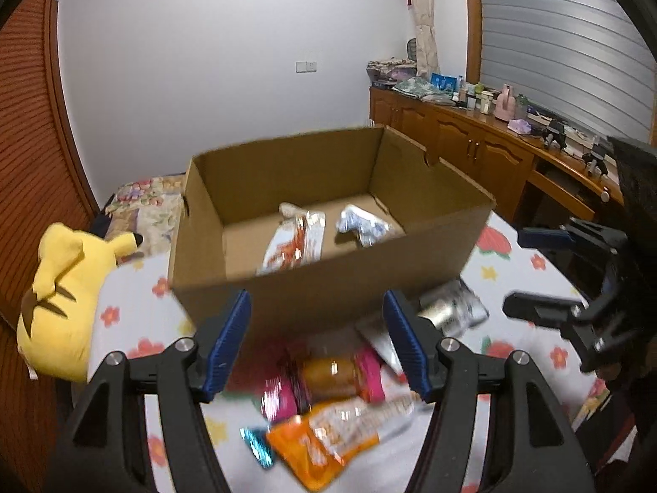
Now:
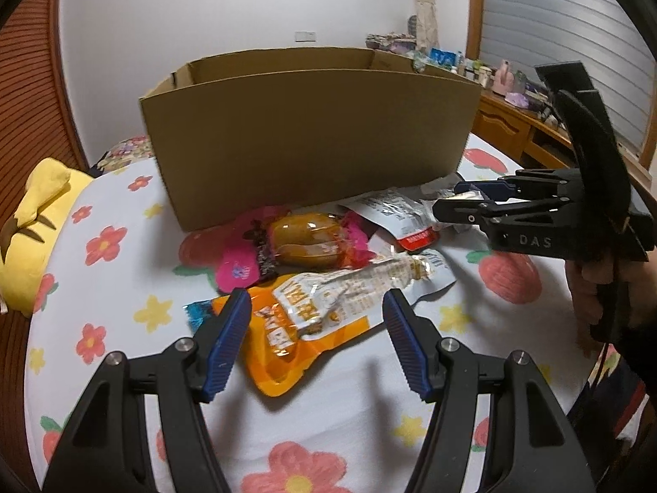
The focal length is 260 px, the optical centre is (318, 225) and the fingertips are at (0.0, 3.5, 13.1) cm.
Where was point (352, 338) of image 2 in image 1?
[368, 447]
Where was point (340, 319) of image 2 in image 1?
[359, 439]
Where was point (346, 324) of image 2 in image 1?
[363, 441]
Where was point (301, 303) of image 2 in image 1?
[331, 434]
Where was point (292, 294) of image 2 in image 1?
[324, 428]
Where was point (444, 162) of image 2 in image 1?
[452, 271]
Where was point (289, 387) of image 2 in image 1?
[324, 483]
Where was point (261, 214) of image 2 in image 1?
[288, 345]
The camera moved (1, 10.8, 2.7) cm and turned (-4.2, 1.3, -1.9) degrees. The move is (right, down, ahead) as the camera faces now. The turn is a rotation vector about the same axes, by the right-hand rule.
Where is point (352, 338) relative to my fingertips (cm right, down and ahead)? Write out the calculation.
Same point in image 1: (368, 447)
Lens distortion: too large to triangulate
Estimated depth ≈ 13.9 cm
Right of the camera ≈ 2.0 cm
Down from the camera ≈ 6.5 cm
Offset = (right, down, depth) − fingertips = (2.0, 6.5, 13.9) − (0.0, 3.5, 13.1) = (2.0, 3.0, 0.8) cm
Between the fingers? no
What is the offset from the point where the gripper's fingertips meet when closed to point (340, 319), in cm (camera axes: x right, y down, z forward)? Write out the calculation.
Same point in image 1: (359, 439)
Lens distortion: too large to triangulate
Estimated depth ≈ 14.4 cm
Right of the camera ≈ 1.3 cm
Down from the camera ≈ 5.5 cm
Offset = (right, down, depth) − fingertips = (1.3, 5.5, 14.4) − (0.0, 3.5, 13.1) = (1.3, 2.0, 1.3) cm
Between the fingers? no
